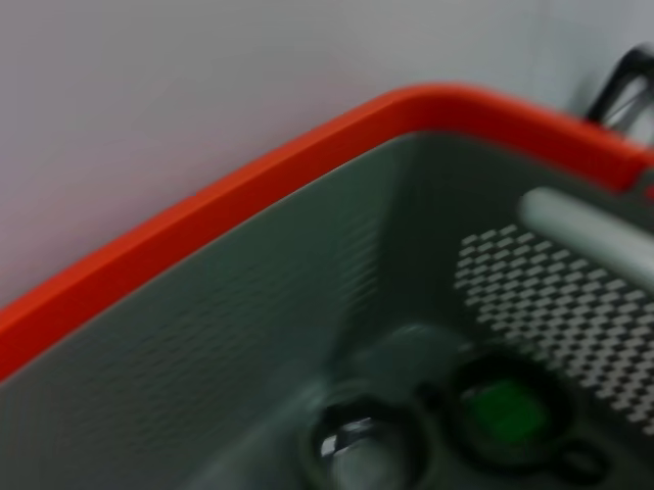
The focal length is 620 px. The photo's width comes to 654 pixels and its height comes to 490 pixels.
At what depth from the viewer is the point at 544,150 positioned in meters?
0.300

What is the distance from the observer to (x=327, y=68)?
305mm

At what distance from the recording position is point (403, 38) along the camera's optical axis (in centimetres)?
32.8

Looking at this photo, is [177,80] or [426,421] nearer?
[177,80]

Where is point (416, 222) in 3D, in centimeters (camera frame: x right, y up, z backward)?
(5.7, 1.6, -36.6)

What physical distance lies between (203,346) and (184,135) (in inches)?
4.23

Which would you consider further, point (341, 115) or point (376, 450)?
point (376, 450)

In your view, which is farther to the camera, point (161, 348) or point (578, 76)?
point (578, 76)

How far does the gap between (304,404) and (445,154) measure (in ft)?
0.602

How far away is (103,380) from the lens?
0.274 metres

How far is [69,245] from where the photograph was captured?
0.854ft

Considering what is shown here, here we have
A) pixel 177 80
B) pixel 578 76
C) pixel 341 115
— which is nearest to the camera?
pixel 177 80

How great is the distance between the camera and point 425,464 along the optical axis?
0.349 meters

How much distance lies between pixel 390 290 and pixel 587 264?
4.88 inches

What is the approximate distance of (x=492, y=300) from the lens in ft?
1.265

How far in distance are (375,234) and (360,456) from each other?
0.133 meters

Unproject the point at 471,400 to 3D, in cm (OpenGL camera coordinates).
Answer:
(9.2, -9.2, -38.1)

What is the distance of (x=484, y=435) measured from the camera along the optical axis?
1.123 feet

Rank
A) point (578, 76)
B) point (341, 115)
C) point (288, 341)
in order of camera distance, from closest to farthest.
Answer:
1. point (341, 115)
2. point (288, 341)
3. point (578, 76)

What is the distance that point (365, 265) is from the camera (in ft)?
1.230

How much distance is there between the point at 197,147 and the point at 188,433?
0.534 feet

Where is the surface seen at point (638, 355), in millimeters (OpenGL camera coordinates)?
(167, -56, -331)

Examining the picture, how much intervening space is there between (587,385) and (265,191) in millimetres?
229
